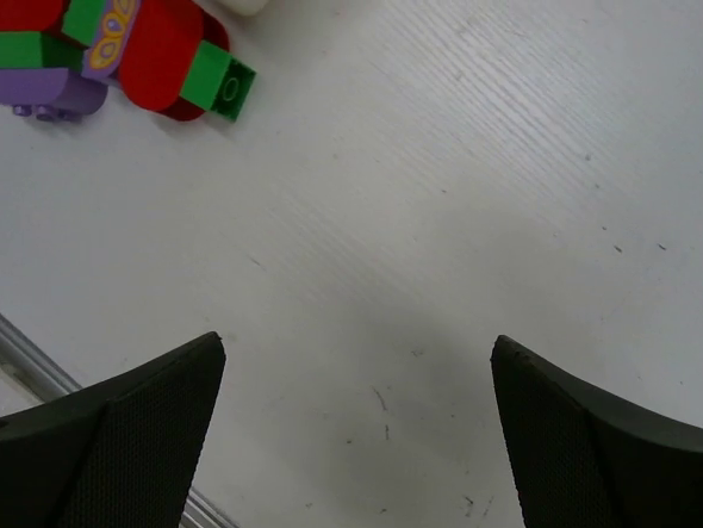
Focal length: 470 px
Suppose the robot wants the green brick near [217, 82] dead centre in its view. Should it rotate the camera right or left?
Left

To correct an aim that landed on the green brick near [217, 82] when the purple studded brick near [58, 88] was the target, which way in the image should it move, left or right?
Left

If this image is rotated 90 degrees clockwise, would the purple studded brick near [58, 88] end up above or below the gripper?
Above

